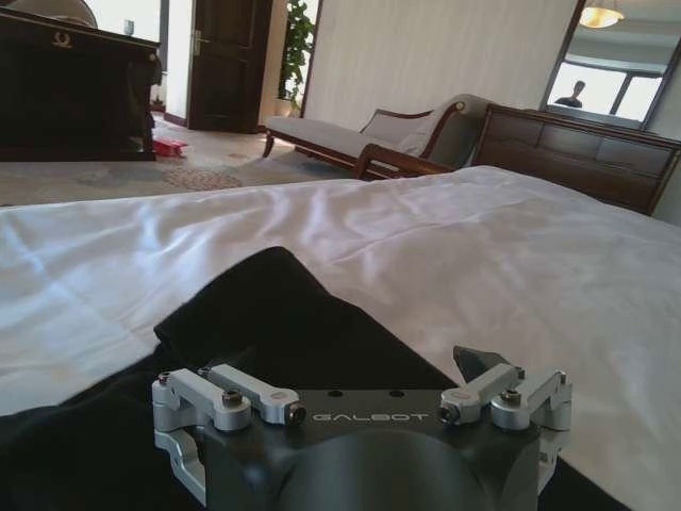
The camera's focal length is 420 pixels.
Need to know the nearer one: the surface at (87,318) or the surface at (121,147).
The surface at (87,318)
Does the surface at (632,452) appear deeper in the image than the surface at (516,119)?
No
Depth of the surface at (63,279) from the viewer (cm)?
34.3 cm
